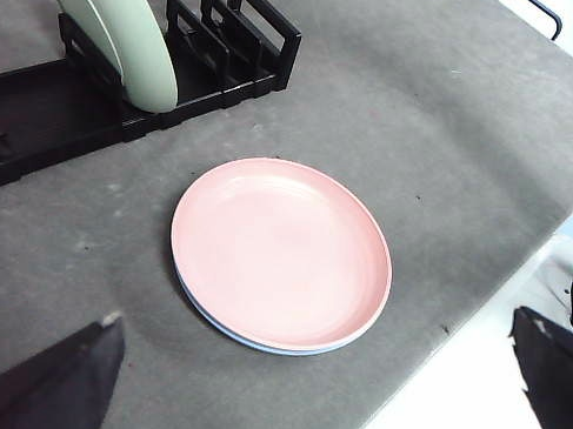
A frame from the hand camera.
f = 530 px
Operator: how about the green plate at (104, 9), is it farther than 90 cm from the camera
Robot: No.
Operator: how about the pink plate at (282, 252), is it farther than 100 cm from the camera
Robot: No.
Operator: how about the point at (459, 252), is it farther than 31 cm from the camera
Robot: Yes.
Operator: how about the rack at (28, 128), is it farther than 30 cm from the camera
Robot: Yes.
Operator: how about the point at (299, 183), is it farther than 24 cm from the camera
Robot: Yes.
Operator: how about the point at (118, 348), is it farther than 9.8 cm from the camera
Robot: Yes.
